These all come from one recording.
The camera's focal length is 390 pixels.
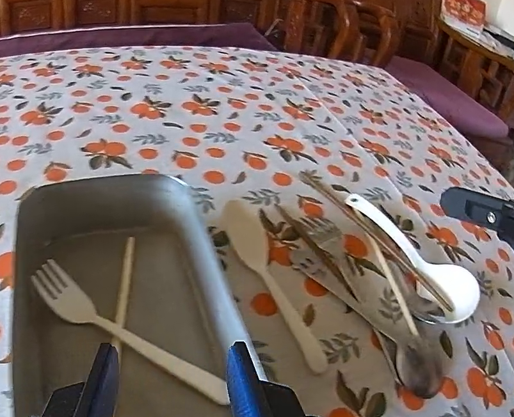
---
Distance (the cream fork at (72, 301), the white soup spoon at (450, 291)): 0.304m
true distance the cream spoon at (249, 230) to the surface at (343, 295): 0.092m
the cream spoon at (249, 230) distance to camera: 0.317m
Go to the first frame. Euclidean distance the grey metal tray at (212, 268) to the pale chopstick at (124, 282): 0.072m
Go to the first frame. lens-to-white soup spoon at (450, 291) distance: 0.312m
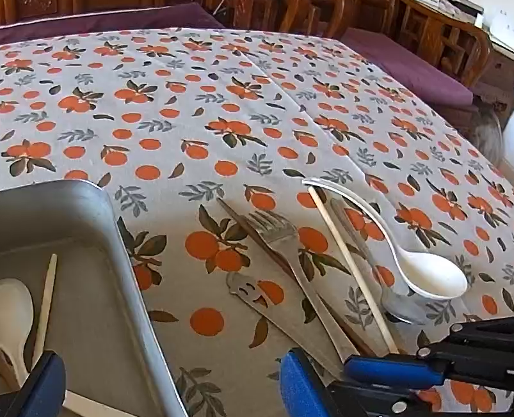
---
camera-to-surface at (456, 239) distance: 0.365m
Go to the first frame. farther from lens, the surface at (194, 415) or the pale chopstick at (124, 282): The pale chopstick at (124, 282)
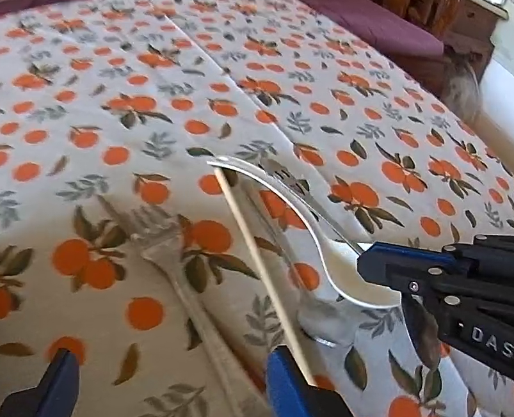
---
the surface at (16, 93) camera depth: 0.326m
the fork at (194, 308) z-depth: 0.213m
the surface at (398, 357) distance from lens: 0.220m
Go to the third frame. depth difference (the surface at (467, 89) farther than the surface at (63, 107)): 1.234m
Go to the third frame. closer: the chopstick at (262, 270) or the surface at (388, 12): The chopstick at (262, 270)
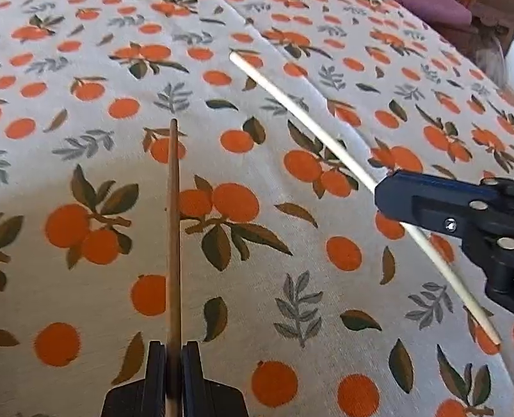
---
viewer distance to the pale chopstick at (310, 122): 0.258m
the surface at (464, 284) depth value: 0.212m
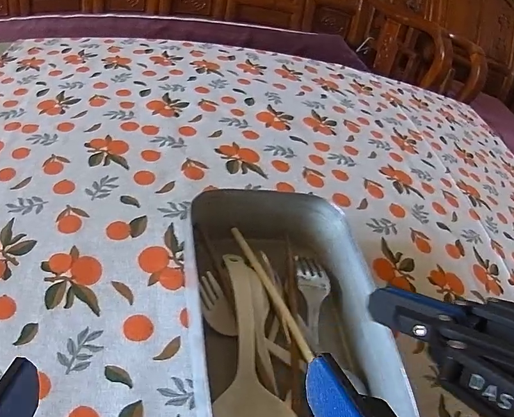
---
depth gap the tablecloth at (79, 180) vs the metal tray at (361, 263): 0.069m
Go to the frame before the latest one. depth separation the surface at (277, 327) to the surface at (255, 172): 0.056m
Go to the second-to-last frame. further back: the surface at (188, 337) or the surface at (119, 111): The surface at (119, 111)
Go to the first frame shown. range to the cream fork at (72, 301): 0.231m
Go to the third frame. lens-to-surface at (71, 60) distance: 0.385m
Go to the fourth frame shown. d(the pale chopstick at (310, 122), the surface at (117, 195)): 0.134m
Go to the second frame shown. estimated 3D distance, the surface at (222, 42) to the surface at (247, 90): 0.198m
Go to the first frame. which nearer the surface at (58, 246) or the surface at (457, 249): The surface at (58, 246)
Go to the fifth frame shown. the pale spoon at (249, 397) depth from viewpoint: 0.213m
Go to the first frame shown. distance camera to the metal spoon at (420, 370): 0.261m
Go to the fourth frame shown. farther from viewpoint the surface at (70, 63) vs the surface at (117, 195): The surface at (70, 63)
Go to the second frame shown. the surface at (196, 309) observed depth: 0.238m
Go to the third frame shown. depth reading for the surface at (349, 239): 0.272m
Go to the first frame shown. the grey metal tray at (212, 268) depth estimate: 0.237m
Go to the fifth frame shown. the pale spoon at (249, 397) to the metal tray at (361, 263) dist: 0.122m
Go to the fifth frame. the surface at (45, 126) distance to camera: 0.397m
